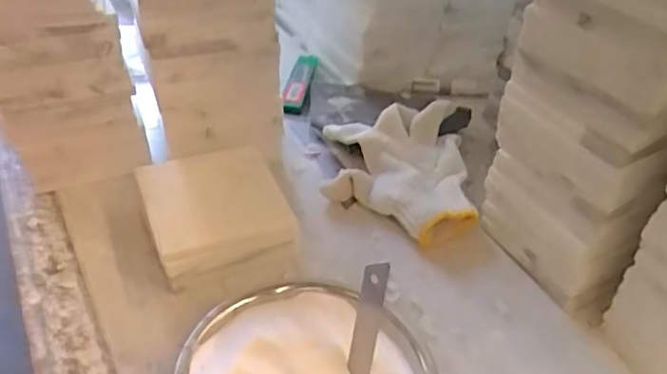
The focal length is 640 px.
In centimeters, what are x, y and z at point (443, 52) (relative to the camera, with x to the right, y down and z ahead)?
(12.5, -15.4, 72.8)

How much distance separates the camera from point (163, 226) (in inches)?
18.28

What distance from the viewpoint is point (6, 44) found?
43.8 centimetres

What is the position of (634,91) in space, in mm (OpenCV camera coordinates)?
(173, -55, 366)

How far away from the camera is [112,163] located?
1.806 ft

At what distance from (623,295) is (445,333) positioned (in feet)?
0.409

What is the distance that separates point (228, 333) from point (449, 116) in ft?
1.040

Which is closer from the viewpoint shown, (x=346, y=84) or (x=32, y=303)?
(x=32, y=303)

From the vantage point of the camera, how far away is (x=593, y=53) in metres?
0.382

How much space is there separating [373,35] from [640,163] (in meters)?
0.333

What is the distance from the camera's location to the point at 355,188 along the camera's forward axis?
0.553 m

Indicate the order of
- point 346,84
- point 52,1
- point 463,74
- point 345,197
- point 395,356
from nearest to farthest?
point 395,356
point 52,1
point 345,197
point 346,84
point 463,74

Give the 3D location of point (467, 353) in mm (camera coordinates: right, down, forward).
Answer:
(94, 116, 444)

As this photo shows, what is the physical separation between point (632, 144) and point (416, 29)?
34.7 centimetres

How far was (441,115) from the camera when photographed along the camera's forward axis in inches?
23.51

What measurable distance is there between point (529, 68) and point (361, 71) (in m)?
0.278

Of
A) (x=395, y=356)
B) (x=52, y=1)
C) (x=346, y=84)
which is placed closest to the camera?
(x=395, y=356)

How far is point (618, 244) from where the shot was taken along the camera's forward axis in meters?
0.455

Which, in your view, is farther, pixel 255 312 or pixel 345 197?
pixel 345 197

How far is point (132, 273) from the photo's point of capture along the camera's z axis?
0.487 meters

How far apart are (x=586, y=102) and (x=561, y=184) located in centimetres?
7.1

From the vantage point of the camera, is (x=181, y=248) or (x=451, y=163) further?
(x=451, y=163)

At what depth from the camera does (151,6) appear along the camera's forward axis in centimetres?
45.4
